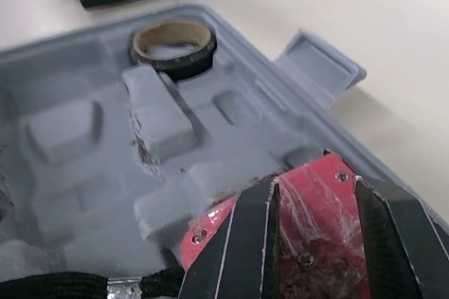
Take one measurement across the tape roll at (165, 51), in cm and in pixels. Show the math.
Real size ≈ 3.8 cm
Edge pixels: (134, 58), (216, 42)
Apparent size = sqrt((216 - 134)^2 + (58 - 42)^2) = 84 px
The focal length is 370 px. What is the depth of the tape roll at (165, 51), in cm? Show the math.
Distance = focal length * real size / apparent size = 370 * 3.8 / 84 = 16.7 cm
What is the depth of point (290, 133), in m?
0.142
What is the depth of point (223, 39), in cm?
17.4
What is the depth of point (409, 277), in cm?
6.1
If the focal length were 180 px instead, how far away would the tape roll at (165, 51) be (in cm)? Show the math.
Distance = focal length * real size / apparent size = 180 * 3.8 / 84 = 8.1 cm
